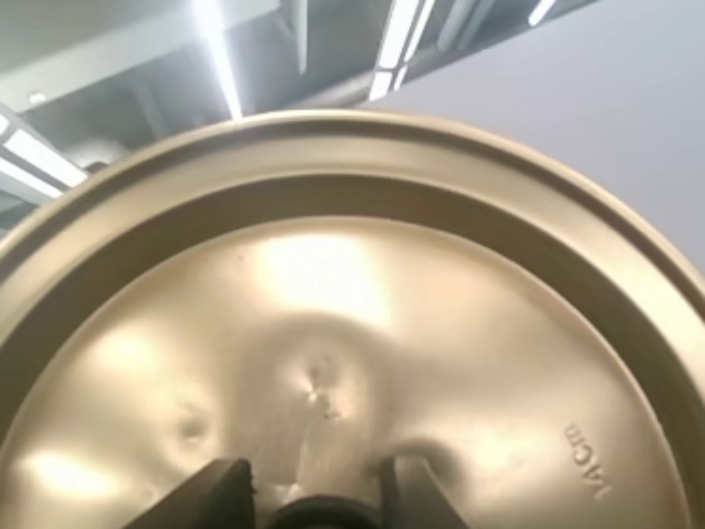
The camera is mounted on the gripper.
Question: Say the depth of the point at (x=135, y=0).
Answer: 2.68 m

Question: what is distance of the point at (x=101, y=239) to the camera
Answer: 0.16 m

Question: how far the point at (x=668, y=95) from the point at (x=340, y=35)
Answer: 3.18 m

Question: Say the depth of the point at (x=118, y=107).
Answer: 3.38 m

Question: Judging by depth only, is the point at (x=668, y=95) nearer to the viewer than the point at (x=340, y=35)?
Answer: Yes

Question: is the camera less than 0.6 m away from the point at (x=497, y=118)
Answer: Yes

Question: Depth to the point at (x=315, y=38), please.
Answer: 3.46 m

